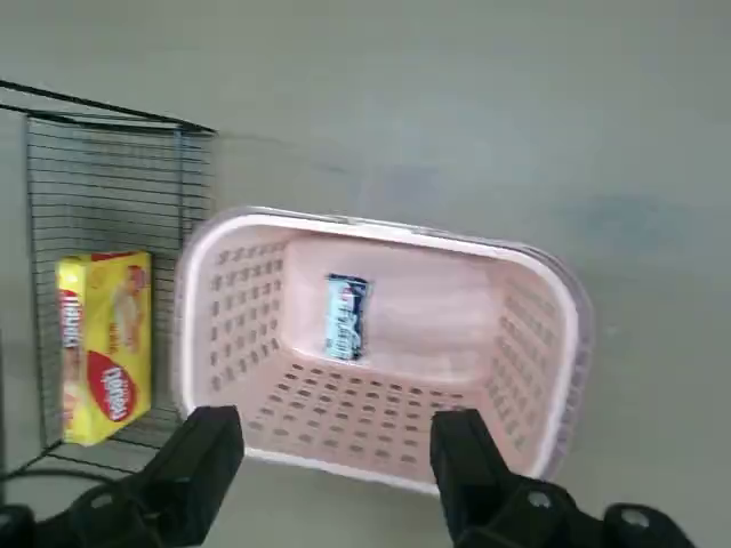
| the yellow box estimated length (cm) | 20.3 |
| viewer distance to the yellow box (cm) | 45.0 |
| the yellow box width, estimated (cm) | 9.3 |
